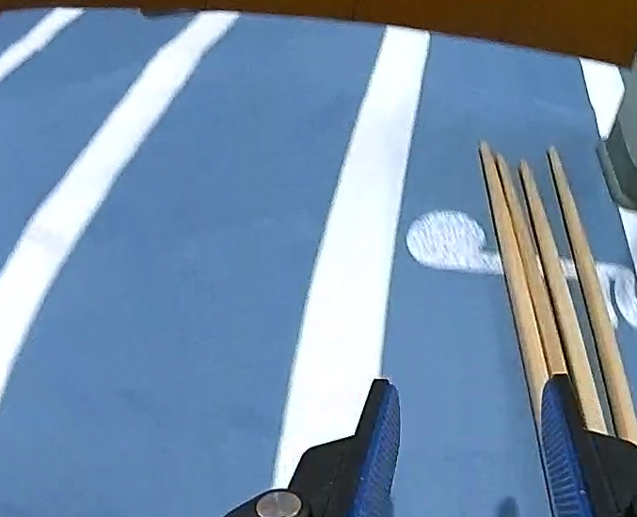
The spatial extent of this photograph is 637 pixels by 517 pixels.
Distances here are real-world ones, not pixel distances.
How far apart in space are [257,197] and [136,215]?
0.053 m

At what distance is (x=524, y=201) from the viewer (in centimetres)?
24.9

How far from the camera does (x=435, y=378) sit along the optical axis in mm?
188

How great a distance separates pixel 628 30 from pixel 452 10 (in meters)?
0.456

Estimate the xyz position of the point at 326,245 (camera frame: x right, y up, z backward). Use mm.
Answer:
(3, 5, -231)

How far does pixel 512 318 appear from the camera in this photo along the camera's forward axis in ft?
0.672

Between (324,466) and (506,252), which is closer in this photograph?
(324,466)

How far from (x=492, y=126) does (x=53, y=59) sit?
0.921 feet

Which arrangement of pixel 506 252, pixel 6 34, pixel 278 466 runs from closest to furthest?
pixel 278 466 → pixel 506 252 → pixel 6 34

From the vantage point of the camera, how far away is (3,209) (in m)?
0.244

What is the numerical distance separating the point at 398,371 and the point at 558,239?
9.9 cm

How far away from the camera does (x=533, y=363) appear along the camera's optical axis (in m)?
0.186

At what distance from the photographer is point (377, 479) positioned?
0.097 meters

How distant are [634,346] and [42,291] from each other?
0.230 metres

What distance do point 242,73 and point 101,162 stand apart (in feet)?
0.329

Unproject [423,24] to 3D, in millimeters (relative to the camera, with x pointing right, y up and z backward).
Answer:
(238, 575, -1332)

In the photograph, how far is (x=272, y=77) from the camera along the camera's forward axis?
31.8 cm

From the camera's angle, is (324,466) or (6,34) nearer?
(324,466)

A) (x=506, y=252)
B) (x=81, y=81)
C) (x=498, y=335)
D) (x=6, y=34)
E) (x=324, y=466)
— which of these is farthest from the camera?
(x=6, y=34)

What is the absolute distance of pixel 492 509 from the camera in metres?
0.155

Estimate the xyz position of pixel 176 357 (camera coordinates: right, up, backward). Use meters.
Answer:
(-0.050, -0.033, -0.194)

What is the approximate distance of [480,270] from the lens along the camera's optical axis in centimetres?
22.2

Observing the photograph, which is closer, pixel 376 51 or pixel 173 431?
pixel 173 431
